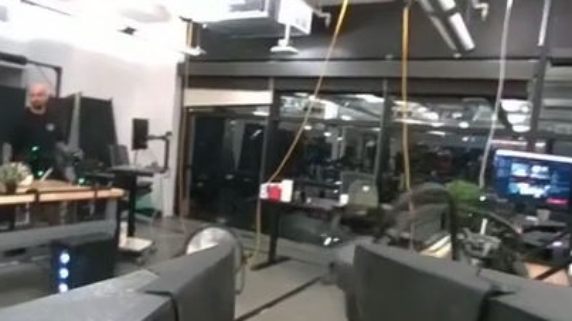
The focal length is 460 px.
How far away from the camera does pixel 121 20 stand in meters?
5.102

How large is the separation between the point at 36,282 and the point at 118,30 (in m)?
2.948

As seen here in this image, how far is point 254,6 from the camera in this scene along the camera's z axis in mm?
4806

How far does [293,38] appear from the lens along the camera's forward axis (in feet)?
18.298

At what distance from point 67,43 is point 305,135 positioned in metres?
2.786

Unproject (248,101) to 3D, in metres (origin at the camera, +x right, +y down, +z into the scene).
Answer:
(-0.464, -0.712, 5.591)

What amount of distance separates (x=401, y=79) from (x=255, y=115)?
1684 mm

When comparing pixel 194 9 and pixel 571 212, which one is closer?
pixel 571 212

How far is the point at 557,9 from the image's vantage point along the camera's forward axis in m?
4.710

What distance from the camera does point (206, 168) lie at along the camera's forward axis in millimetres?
5491

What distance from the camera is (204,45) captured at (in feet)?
19.205

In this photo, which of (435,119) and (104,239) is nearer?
(104,239)

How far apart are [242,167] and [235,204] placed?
1.439 feet

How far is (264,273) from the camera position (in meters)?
4.492

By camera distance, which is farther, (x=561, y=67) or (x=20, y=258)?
(x=561, y=67)

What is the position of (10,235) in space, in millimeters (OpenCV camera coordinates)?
(-1952, 529, 3087)

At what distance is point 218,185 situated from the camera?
5.410 metres

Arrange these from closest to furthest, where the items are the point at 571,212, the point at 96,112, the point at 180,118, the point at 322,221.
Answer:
1. the point at 571,212
2. the point at 96,112
3. the point at 322,221
4. the point at 180,118

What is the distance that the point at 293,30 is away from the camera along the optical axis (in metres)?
5.235

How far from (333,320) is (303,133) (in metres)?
2.375

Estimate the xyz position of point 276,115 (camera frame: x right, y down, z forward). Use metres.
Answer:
(-0.120, -0.526, 5.452)

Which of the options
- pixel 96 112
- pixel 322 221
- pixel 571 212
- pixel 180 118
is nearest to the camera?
pixel 571 212

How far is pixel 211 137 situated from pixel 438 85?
261.4cm
